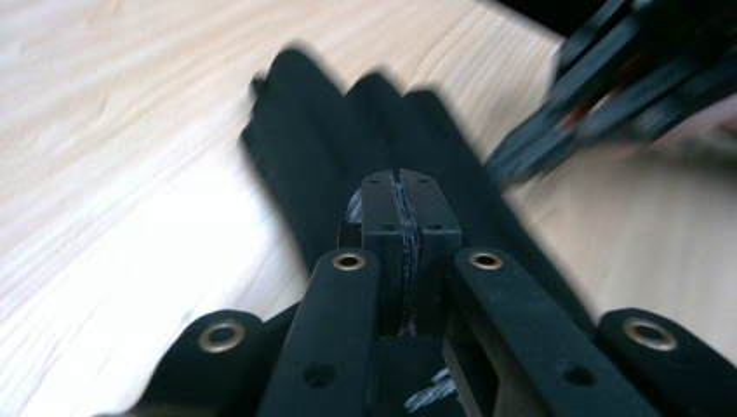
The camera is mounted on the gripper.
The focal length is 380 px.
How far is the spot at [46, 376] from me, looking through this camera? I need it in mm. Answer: About 135mm.
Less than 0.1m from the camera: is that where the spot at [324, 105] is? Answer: No
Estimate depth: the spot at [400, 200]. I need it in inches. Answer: Approximately 3.9in.
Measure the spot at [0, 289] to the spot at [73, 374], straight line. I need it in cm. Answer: Approximately 4.8cm.
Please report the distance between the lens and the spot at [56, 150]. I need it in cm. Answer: 18.3cm from the camera.
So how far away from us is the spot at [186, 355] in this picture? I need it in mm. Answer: Roughly 56mm from the viewpoint.
